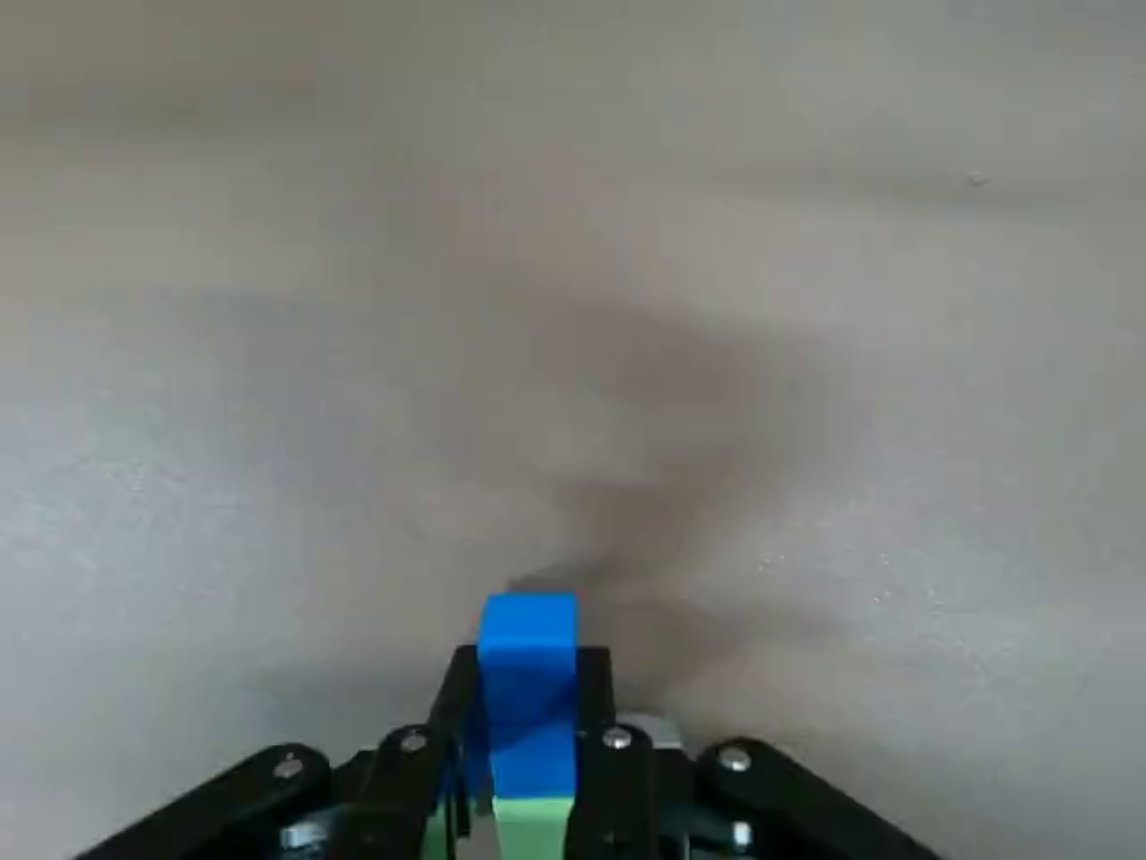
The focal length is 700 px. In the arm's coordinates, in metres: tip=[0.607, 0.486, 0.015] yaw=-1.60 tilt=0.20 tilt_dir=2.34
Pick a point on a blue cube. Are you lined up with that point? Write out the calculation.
Blue cube: at (529, 649)
Spot straight below the gripper: (537, 676)
Error right in the picture ≈ 0.001 m
Error up in the picture ≈ 0.018 m
Picture right, in the arm's axes = (cos(yaw), sin(yaw)) = (cos(-1.60), sin(-1.60)) = (-0.029, -1.000)
Picture up, in the arm's axes = (-sin(yaw), cos(yaw)) = (1.000, -0.029)
Move = error right × picture right + error up × picture up = 0.001 × (-0.029, -1.000) + 0.018 × (1.000, -0.029) = (0.018, -0.002) m
Goal = tip + move = (0.607, 0.486) + (0.018, -0.002) = (0.625, 0.484) m
Length of the move = √(0.018² + (-0.002)²) = 0.018 m
Lined up (within 0.02 m)? 0.018 < 0.02, so yes
